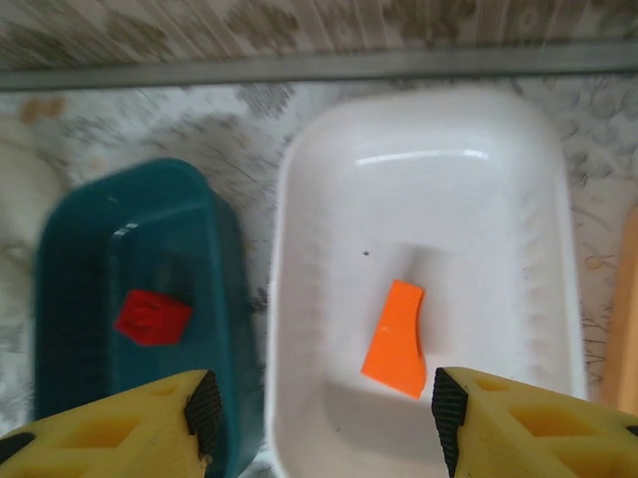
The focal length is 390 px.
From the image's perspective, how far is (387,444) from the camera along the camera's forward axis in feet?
0.848

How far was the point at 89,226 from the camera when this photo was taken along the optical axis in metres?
0.333

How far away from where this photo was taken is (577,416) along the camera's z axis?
2.58 inches

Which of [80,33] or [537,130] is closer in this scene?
[537,130]

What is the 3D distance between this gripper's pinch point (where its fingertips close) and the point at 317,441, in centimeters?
19.3

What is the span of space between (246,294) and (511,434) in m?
0.263

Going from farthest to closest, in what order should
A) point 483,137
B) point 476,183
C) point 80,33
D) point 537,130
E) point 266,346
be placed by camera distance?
point 80,33, point 266,346, point 476,183, point 483,137, point 537,130

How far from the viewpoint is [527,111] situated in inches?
8.40

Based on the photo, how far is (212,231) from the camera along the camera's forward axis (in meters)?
0.260

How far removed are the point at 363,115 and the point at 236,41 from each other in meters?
0.190

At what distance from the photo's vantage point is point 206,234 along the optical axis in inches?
13.14

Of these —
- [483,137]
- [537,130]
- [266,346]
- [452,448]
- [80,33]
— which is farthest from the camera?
[80,33]

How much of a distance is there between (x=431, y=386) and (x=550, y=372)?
0.073 meters

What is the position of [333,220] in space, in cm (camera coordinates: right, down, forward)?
(0.9, -1.4, 30.1)

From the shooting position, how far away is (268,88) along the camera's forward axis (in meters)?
0.354

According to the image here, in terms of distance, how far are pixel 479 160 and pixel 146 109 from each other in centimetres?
32.5

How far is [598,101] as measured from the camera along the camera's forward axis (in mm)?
265

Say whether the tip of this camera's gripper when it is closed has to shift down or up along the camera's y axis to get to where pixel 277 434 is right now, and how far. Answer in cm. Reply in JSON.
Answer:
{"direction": "down", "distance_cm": 7.7}

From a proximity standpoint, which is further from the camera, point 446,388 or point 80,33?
point 80,33

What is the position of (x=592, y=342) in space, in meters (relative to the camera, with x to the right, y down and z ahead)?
(0.167, 0.064, 0.237)

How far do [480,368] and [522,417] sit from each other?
0.201 metres

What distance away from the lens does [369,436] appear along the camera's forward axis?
0.263m

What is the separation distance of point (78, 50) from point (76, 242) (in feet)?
0.799

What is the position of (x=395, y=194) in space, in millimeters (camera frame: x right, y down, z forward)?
(55, -33, 290)

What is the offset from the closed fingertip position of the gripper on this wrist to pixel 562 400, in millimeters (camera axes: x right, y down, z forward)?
(43, -6, -23)

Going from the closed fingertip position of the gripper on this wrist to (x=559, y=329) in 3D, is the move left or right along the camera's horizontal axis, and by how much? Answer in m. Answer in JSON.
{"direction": "right", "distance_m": 0.123}

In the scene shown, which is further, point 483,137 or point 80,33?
point 80,33
